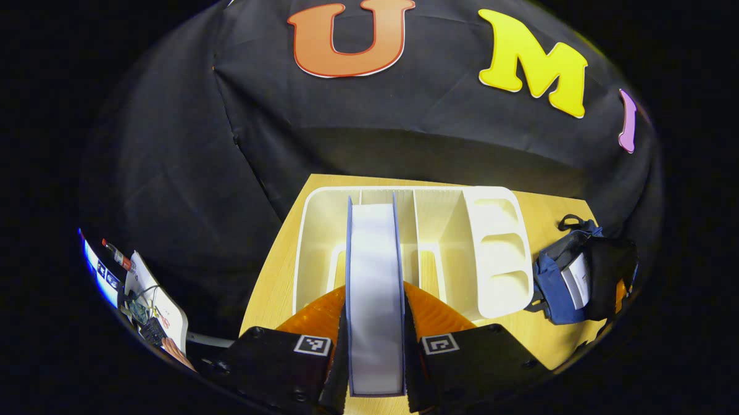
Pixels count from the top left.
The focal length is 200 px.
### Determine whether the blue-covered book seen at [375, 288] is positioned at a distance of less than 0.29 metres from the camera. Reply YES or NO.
YES

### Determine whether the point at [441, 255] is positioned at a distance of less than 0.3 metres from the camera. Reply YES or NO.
NO

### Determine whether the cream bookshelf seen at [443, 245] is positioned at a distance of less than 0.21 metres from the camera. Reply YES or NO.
NO

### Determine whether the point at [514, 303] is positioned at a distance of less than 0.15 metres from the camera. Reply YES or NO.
NO

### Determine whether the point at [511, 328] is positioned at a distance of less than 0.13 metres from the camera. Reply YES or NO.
NO

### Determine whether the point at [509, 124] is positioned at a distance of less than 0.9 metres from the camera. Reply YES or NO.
YES

